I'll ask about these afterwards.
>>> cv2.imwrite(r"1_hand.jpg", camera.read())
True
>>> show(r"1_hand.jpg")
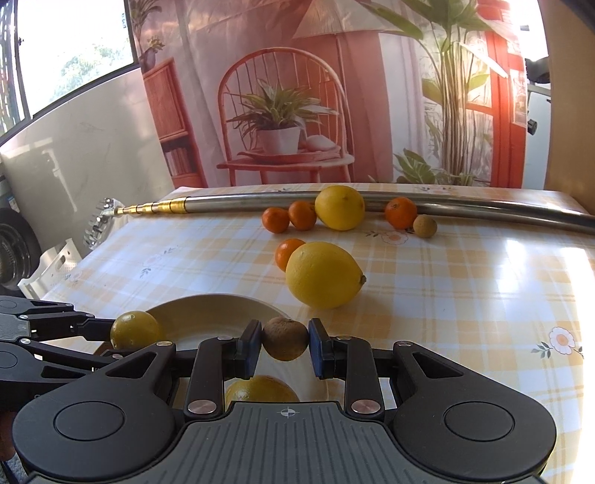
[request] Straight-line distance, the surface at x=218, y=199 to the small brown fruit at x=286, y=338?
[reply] 36.3 cm.
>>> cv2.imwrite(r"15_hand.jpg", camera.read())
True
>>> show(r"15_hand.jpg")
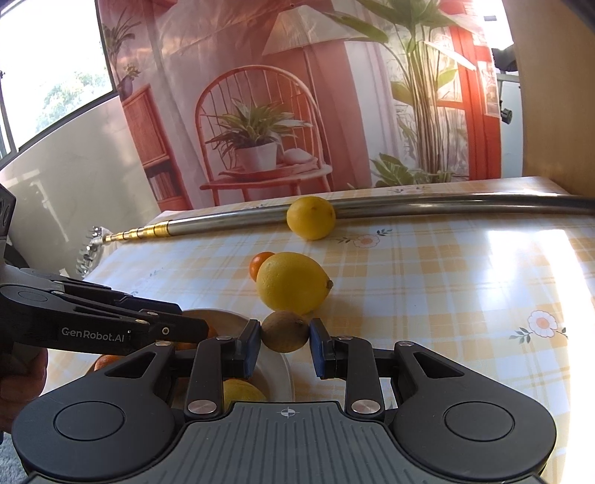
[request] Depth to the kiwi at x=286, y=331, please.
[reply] 13.4 cm.
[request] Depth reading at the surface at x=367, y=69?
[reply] 55.8 cm.
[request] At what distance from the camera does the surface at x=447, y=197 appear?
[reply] 31.0 cm.
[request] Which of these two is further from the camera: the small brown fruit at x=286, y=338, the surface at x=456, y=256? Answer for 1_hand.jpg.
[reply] The surface at x=456, y=256.
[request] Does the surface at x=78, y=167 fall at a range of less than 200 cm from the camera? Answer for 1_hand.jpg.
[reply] Yes.
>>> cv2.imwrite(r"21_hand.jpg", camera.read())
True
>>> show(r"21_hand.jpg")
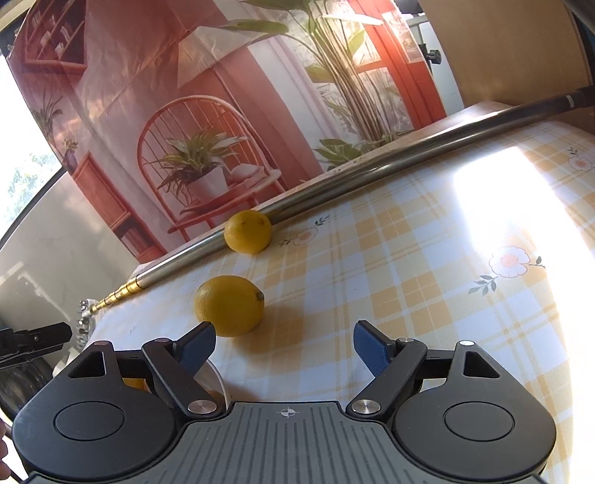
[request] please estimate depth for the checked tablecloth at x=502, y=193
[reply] 18.8 cm.
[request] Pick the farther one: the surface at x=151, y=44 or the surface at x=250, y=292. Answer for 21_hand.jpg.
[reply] The surface at x=151, y=44.
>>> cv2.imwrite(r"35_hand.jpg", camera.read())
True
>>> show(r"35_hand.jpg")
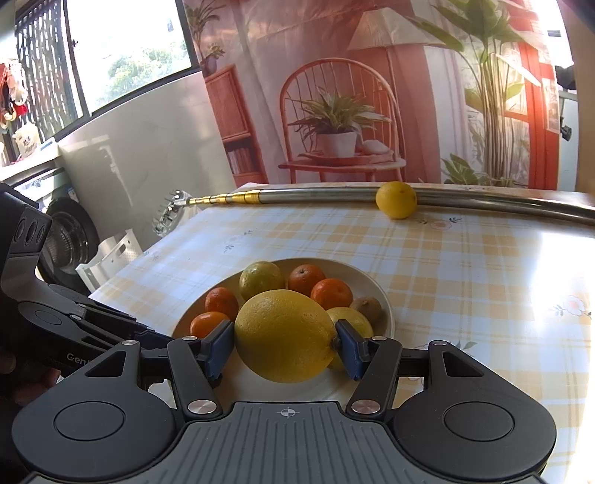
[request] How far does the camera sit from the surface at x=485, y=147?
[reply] 57.5 cm.
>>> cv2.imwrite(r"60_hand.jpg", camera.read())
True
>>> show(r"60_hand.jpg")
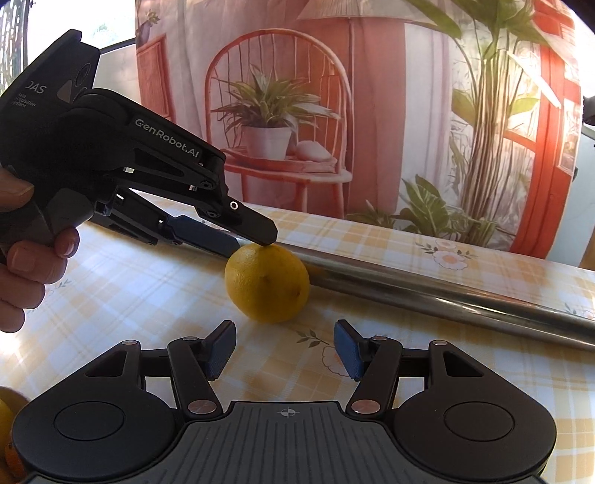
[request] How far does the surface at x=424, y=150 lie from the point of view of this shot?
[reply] 47.7 cm.
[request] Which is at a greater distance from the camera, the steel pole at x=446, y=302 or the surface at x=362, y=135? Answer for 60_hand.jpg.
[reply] The surface at x=362, y=135.
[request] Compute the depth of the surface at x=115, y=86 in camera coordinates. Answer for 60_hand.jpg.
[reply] 85.4 cm.
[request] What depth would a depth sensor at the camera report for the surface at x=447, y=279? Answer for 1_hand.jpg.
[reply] 23.1 cm.
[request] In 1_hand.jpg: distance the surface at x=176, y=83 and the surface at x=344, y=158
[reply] 63.4 cm.
